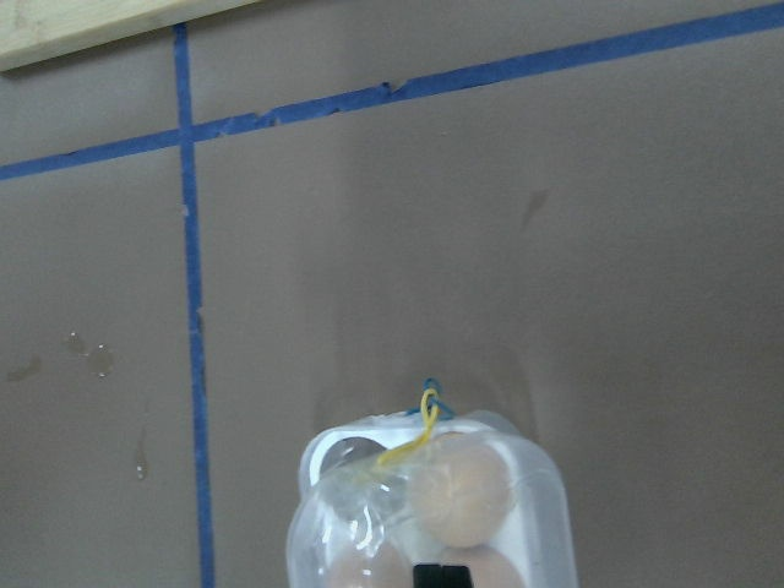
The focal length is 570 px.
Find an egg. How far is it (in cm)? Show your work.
Pixel: (461, 486)
Edge pixels: (429, 533), (493, 450)
Span in the image = sqrt((493 - 429)^2 + (533 - 450)^2) = 105 px
Real span ≈ 4.2 cm
Depth = focal length * real span / span in the image = 570 * 4.2 / 105 = 22.8 cm
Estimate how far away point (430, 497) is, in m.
0.227
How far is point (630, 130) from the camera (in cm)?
24.8
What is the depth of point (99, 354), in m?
0.357
